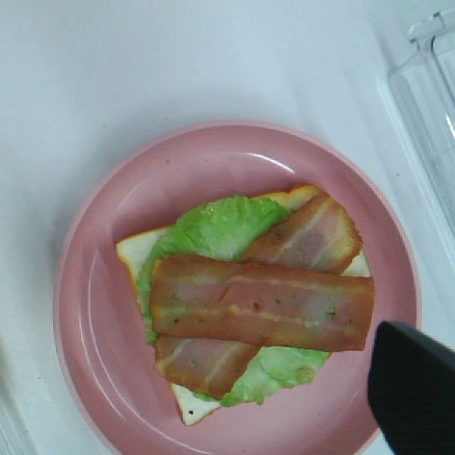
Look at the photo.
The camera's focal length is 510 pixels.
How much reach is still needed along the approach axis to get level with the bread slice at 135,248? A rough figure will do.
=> 16 cm
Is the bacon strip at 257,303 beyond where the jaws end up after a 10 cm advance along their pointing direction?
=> yes
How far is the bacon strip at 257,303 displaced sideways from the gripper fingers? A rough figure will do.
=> right: 5 cm
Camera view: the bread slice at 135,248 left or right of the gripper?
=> left
